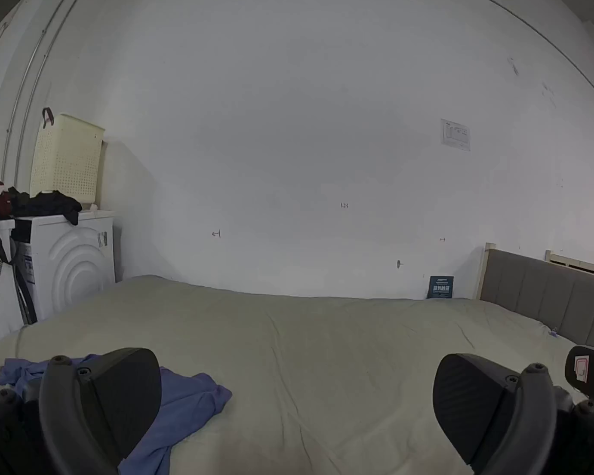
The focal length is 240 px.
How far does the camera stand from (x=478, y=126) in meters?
1.178

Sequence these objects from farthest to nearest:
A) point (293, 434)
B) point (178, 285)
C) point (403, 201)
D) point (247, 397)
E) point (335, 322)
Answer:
point (403, 201) → point (178, 285) → point (335, 322) → point (247, 397) → point (293, 434)

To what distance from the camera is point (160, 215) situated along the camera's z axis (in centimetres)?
121.0

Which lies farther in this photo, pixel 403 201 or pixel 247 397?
pixel 403 201

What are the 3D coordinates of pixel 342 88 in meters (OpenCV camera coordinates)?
(0.243, -0.813, 1.155)

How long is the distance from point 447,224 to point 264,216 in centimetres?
103.3

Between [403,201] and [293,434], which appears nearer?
[293,434]

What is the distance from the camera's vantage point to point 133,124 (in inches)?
45.16

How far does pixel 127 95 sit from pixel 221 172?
88.2cm

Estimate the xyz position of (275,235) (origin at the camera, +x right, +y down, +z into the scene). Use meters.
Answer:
(-0.107, -0.009, 1.229)

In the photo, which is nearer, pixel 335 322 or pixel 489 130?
pixel 335 322

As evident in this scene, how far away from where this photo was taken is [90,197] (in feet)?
3.481

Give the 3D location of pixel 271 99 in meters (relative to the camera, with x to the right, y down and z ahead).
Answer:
(-0.136, -0.734, 1.156)

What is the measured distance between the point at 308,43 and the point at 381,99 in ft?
1.754

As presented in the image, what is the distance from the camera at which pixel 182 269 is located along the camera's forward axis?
48.72 inches

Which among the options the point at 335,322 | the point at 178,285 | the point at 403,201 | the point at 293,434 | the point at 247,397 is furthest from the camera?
the point at 403,201

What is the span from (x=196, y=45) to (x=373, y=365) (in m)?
1.809

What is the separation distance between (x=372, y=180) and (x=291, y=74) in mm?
733

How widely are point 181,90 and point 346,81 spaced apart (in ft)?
3.063

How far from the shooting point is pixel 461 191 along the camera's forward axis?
1.222m

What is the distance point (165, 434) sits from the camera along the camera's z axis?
0.304 meters

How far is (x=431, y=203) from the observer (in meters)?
1.227

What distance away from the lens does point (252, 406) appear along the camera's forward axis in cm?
43.1
